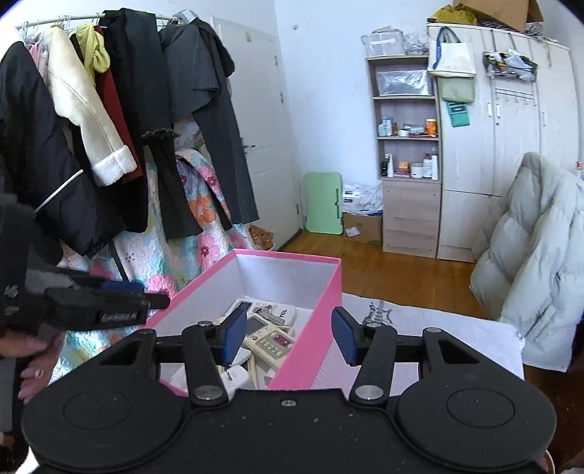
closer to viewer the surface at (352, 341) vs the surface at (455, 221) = surface at (352, 341)
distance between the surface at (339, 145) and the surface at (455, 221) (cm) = 116.6
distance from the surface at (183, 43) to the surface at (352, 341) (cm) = 120.1
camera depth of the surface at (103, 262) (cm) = 81.9
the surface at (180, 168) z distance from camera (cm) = 108.3
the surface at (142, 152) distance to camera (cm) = 73.0
